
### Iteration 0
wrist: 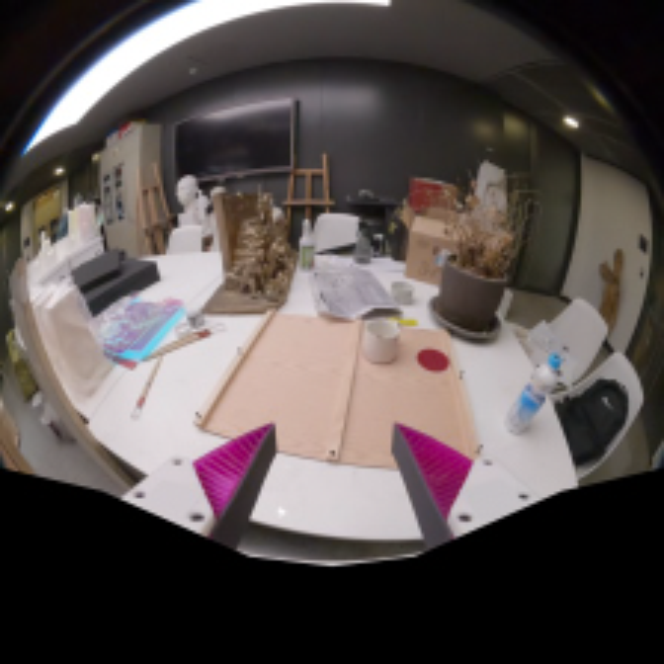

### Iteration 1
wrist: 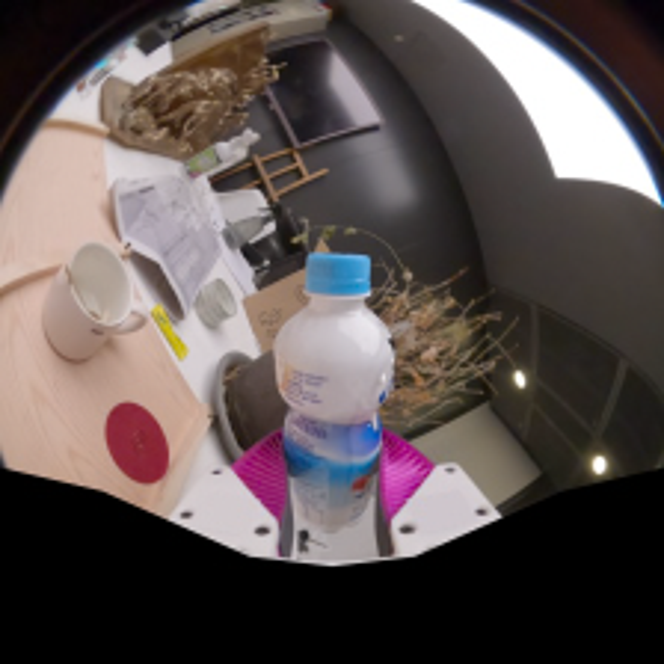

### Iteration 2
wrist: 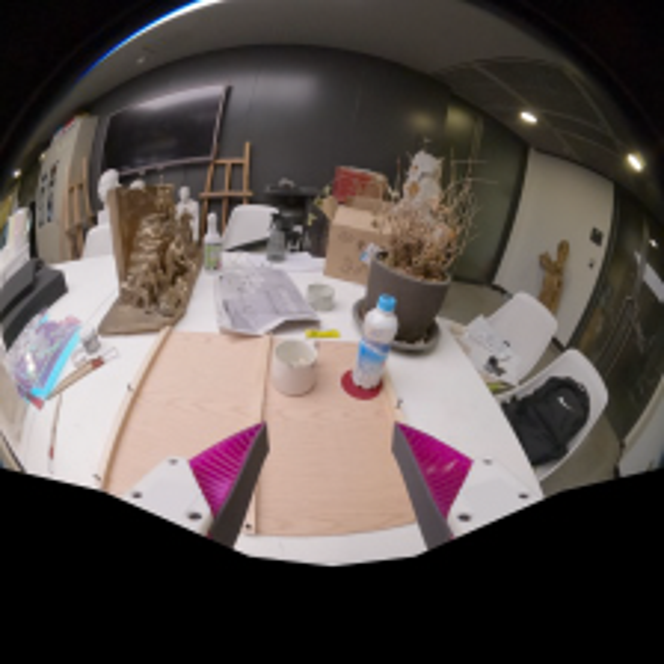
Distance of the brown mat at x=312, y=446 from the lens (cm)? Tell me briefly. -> The camera is 41.7 cm from the brown mat at x=312, y=446.
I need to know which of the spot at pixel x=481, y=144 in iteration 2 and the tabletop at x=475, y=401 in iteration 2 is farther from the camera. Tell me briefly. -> The spot at pixel x=481, y=144 in iteration 2.
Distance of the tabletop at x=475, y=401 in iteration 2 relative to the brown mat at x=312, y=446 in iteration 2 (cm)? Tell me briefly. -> Roughly 41.9 cm in a straight line.
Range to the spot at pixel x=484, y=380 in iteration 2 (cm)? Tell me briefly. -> Estimated at 103.4 cm.
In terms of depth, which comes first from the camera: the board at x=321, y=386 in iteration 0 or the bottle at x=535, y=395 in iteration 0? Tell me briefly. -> The bottle, by the look of it.
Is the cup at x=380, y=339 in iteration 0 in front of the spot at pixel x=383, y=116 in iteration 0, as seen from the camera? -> yes
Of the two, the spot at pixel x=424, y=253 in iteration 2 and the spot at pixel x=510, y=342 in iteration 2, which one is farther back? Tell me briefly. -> The spot at pixel x=510, y=342 in iteration 2, by depth.
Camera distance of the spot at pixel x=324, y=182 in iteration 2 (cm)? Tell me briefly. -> It's 225.5 cm away.
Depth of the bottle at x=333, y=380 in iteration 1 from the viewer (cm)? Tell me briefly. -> That's 9.8 cm.
